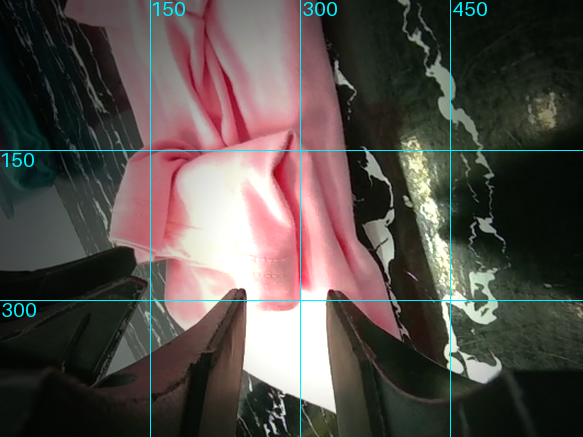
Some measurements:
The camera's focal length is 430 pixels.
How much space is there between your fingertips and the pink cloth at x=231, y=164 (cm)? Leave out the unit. 5.5
